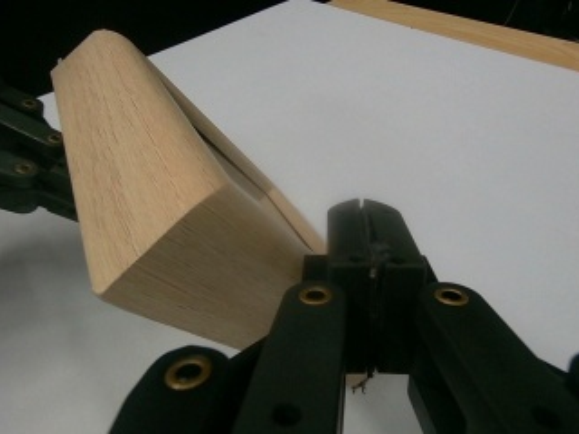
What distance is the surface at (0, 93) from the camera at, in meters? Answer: 0.175
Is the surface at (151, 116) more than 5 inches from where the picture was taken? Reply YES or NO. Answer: NO.
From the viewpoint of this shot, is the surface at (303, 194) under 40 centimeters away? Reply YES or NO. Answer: YES.
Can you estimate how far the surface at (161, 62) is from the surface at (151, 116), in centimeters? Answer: 39.5
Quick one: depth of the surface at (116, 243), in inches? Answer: 3.0
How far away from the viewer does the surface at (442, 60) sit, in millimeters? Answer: 342
